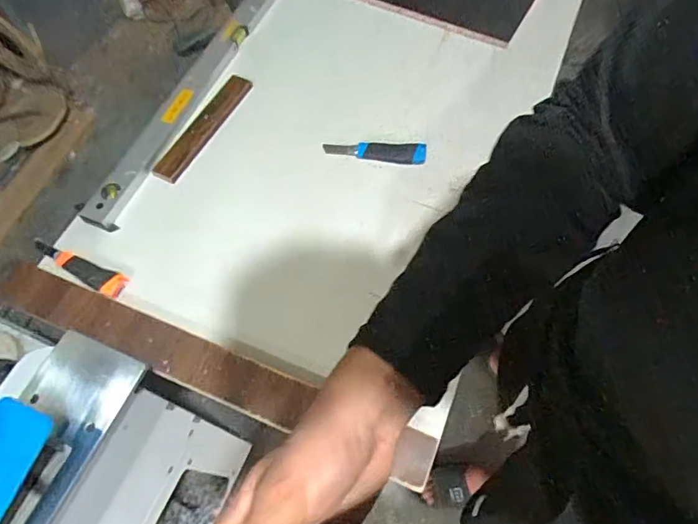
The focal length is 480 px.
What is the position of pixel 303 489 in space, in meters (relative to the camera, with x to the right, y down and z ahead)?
(-0.022, 0.111, 0.235)

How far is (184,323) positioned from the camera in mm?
729

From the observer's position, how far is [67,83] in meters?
1.85

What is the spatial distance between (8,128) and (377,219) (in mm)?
1554

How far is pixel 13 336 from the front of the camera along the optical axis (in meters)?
0.98

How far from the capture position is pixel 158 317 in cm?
73.1

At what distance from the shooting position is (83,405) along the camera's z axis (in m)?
0.65

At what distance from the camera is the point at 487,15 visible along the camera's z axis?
1104 mm

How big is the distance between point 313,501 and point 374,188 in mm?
660

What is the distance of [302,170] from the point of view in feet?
2.86

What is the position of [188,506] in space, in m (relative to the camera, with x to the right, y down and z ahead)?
(-0.395, 0.603, 1.189)

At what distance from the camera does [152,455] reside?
872mm

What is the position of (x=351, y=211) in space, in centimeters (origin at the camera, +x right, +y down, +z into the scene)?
(0.4, -8.8, 83.6)

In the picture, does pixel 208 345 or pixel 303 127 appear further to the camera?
pixel 303 127

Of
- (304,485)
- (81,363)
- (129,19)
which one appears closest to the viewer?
(304,485)

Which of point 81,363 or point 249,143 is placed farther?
point 249,143

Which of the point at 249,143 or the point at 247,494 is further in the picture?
the point at 249,143

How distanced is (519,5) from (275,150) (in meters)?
0.70

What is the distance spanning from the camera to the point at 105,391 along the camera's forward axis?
658mm

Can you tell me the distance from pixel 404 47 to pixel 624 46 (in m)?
0.73

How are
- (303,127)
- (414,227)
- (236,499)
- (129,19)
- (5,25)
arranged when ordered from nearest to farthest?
(236,499) < (414,227) < (303,127) < (5,25) < (129,19)

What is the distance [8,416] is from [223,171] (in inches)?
19.77

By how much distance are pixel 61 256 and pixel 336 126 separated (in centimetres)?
81.8
